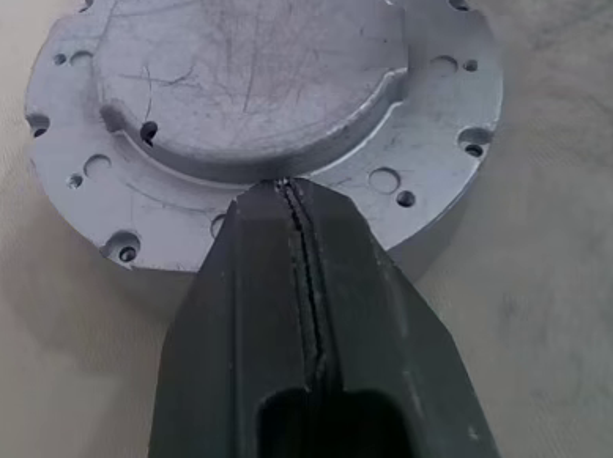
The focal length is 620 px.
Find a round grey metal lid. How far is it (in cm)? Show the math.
Position in the image: (262, 49)
Opposite edges: (28, 108), (499, 75)
Apparent size = sqrt((499 - 28)**2 + (108 - 75)**2) = 472 px
Physical size ~ 9.5 cm
Distance from the camera = focal length * physical size / apparent size = 620 * 9.5 / 472 = 12.5 cm
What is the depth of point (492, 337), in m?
0.12
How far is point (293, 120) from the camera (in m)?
0.11
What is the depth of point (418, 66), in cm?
12.0
